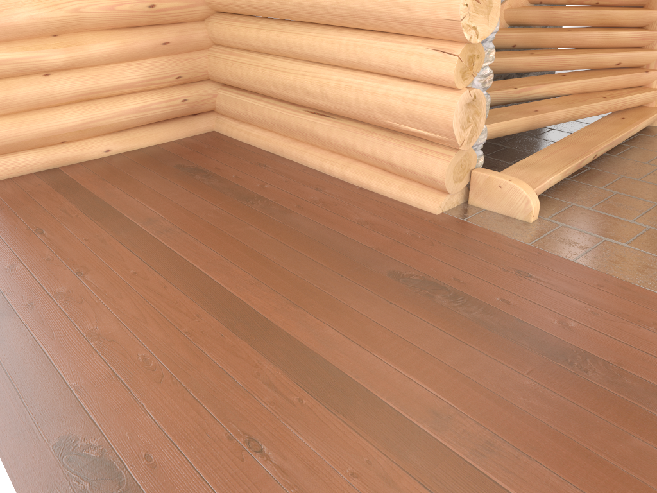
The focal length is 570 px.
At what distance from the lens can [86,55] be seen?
5.03 meters

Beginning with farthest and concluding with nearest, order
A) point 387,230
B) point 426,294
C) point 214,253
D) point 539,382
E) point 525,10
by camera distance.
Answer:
point 525,10 → point 387,230 → point 214,253 → point 426,294 → point 539,382

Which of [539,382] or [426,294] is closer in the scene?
[539,382]

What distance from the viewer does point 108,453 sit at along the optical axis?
224 cm

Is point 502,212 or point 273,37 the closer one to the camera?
point 502,212

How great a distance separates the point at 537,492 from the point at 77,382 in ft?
6.56

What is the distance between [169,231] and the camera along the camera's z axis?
398cm

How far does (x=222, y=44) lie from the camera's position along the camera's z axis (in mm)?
5668

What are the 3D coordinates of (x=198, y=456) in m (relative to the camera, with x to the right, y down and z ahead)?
(-0.51, 0.82, 2.21)

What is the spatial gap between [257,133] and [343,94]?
142 cm

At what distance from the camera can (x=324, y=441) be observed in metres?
2.27

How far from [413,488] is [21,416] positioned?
5.46 feet

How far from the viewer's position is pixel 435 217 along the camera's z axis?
4080mm

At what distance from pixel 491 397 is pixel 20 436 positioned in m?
1.97

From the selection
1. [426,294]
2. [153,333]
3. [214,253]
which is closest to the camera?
[153,333]

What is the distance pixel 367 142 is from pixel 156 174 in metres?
1.90

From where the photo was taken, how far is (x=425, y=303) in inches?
123

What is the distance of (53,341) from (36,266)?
0.90 m

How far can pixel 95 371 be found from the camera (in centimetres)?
268

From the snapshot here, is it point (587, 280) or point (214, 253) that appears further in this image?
point (214, 253)

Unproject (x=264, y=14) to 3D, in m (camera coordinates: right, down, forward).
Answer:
(-0.56, -2.03, 4.98)

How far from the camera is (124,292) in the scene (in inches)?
129

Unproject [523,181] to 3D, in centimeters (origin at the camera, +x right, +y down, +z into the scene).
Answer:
(142, -47, 413)
